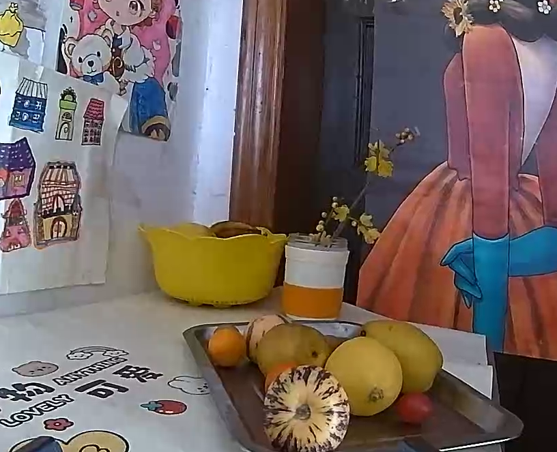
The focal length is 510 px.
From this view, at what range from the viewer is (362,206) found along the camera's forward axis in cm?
96.5

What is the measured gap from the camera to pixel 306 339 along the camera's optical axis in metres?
0.370

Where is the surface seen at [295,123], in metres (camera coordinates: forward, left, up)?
(0.864, -0.030, 0.177)

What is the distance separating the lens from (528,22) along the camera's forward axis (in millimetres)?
860

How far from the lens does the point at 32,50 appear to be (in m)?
0.493

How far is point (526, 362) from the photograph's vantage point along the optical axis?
2.840 feet

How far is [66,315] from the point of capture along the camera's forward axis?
53.3 cm

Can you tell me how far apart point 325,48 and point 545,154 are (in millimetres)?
466

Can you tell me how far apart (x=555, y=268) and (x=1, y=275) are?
0.886m

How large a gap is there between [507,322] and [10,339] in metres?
0.823

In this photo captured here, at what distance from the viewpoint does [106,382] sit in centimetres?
35.4

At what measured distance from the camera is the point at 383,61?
0.947 m

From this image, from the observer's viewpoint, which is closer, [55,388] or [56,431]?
[56,431]

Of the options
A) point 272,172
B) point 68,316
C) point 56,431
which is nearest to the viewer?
point 56,431

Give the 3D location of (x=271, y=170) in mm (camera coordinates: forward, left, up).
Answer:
(795, 10, 86)

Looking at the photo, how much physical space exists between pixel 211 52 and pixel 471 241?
56.5cm

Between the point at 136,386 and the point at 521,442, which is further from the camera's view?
the point at 521,442

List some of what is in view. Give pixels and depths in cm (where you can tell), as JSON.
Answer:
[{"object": "metal tray", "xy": [462, 429]}, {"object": "red cherry tomato", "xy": [416, 406], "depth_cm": 32.3}, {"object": "yellow bowl", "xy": [213, 264], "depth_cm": 62.0}, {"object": "striped melon", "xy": [306, 410], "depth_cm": 25.4}]
